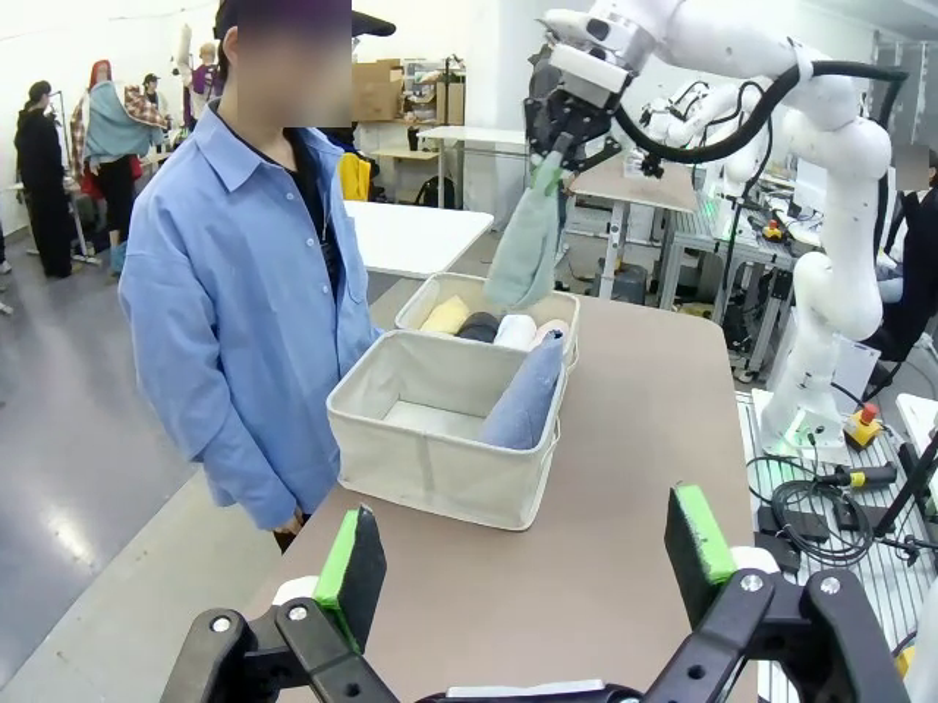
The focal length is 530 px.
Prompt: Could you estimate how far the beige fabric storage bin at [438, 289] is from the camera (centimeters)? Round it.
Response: 100 cm from the camera.

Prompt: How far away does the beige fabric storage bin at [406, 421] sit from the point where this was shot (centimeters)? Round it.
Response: The camera is 84 cm from the beige fabric storage bin at [406, 421].

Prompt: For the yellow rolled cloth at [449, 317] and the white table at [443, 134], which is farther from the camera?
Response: It's the white table.

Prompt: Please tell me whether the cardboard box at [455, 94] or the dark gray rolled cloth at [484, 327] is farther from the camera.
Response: The cardboard box is more distant.

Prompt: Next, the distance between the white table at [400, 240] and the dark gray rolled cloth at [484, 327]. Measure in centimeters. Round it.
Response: approx 74 cm

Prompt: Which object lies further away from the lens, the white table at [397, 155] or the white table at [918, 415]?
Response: The white table at [397, 155] is further away.

